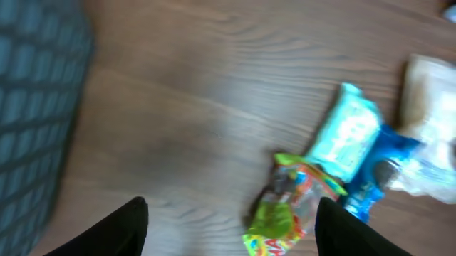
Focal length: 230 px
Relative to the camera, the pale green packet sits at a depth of 32.2 centimetres.
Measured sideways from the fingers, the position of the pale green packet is 16.9 centimetres right.
